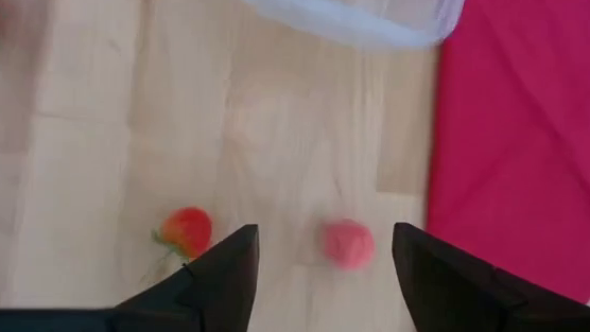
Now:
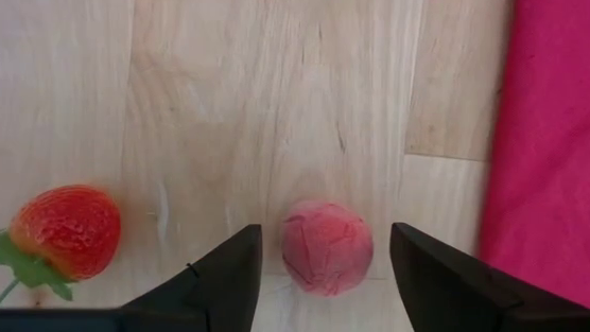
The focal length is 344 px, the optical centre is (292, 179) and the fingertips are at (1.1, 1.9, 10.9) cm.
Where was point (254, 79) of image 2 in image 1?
[288, 149]
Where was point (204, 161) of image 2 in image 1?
[259, 197]
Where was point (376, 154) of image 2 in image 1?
[358, 192]
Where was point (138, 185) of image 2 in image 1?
[223, 209]
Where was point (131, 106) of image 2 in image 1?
[220, 167]
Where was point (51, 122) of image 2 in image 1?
[177, 175]
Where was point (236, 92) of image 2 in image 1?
[277, 158]
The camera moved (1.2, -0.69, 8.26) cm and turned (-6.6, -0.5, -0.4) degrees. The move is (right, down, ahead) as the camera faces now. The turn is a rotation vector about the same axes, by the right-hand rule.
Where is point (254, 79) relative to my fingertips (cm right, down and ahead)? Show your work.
Same point in image 1: (288, 149)
Lens distortion: small
Without the rotation = (288, 149) rotated by (6.6, 0.5, 0.4) degrees = (291, 108)
Shift in x = 291 - 254 = 37 px
Pixels from centre = 291 - 292 = -1 px
Depth = (focal length * move right - pixels from centre * move ahead) / shift = (344 * 1.2 - (-1) * 8.26) / 37 = (412.8 - (-8.26)) / 37 = 421.06 / 37 = 11.4 cm
Right of the camera = (x - centre x) * depth / focal length = (254 - 292) * 11.4 / 344 = -1.3 cm
Down from the camera = (y - centre y) * depth / focal length = (79 - 179) * 11.4 / 344 = -3.3 cm
Offset = (right, down, depth) - fingertips = (-1.3, -3.3, 11.4) - (1.1, 1.9, 10.9) = (-2.4, -5.2, 0.5) cm
Is that point where the fingertips would close? no
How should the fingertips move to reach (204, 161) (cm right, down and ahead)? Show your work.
Same point in image 1: (259, 197)
Lens distortion: small
Without the rotation = (259, 197) rotated by (6.6, 0.5, 0.4) degrees = (262, 157)
Shift in x = 262 - 204 = 58 px
Pixels from centre = 262 - 292 = -30 px
Depth = (focal length * move right - pixels from centre * move ahead) / shift = (344 * 1.2 - (-30) * 8.26) / 58 = (412.8 - (-247.8)) / 58 = 660.6 / 58 = 11.4 cm
Right of the camera = (x - centre x) * depth / focal length = (204 - 292) * 11.4 / 344 = -2.9 cm
Down from the camera = (y - centre y) * depth / focal length = (161 - 179) * 11.4 / 344 = -0.6 cm
Offset = (right, down, depth) - fingertips = (-2.9, -0.6, 11.4) - (1.1, 1.9, 10.9) = (-4.0, -2.5, 0.5) cm
Is that point where the fingertips would close? no
